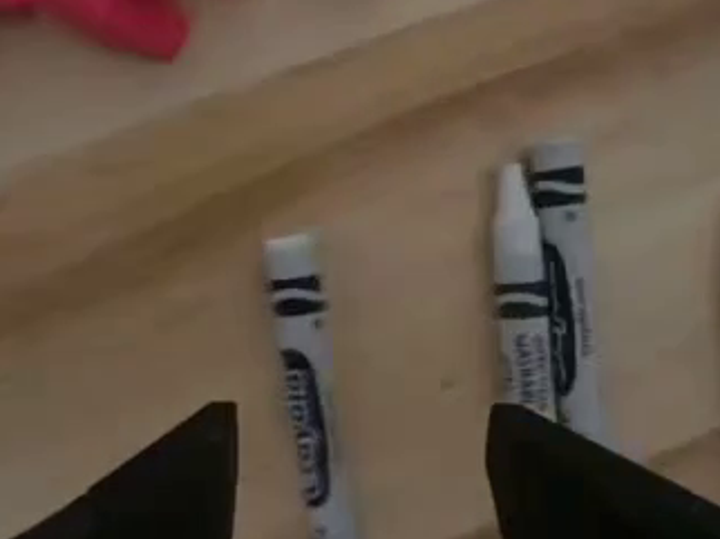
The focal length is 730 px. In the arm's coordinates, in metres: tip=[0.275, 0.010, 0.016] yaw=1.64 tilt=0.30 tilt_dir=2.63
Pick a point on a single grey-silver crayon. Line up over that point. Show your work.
Single grey-silver crayon: at (314, 452)
Where the gripper would land: (338, 406)
Error right in the image: about -0.005 m
Error up in the image: about -0.008 m
Image right, in the arm's axes = (cos(yaw), sin(yaw)) = (cos(1.64), sin(1.64)) = (-0.069, 0.998)
Image up, in the arm's axes = (-sin(yaw), cos(yaw)) = (-0.998, -0.069)
Move = error right * image right + error up * image up = -0.005 * (-0.069, 0.998) + (-0.008) * (-0.998, -0.069) = (0.008, -0.004) m
Target = tip + move = (0.275, 0.010) + (0.008, -0.004) = (0.283, 0.006) m
Length of the move = sqrt(0.008^2 + (-0.004)^2) = 0.009 m
Lined up before the move (within 0.02 m)? 0.009 < 0.02, so yes
